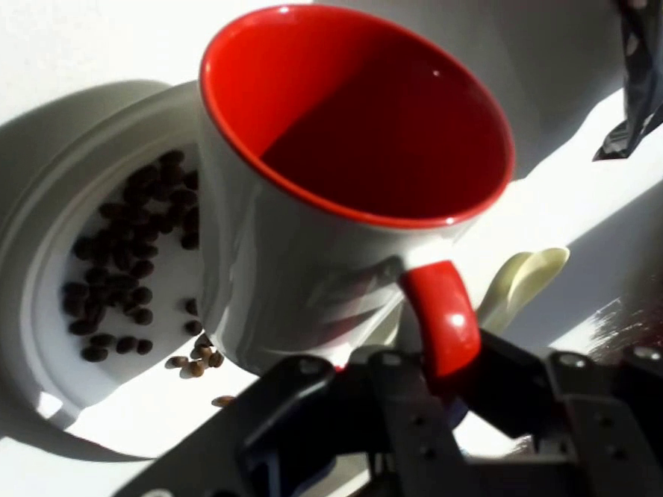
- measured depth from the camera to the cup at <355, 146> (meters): 0.179
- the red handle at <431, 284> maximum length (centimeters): 2.6
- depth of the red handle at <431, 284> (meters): 0.131
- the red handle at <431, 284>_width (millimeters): 14
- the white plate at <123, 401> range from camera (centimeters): 30.2
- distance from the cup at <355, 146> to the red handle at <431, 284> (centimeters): 6.8
